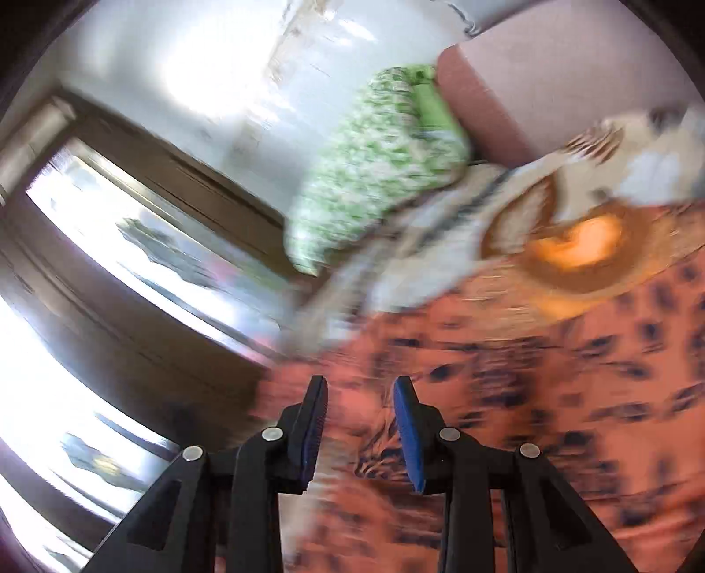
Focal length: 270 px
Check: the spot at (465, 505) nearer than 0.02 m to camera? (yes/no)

No

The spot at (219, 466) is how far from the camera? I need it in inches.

2.5 in

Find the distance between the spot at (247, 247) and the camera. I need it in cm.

101.4 cm

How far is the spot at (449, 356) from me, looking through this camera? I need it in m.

0.239 m

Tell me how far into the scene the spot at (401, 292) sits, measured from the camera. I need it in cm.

39.4 cm

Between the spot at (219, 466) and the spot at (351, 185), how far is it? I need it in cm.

50.2 cm

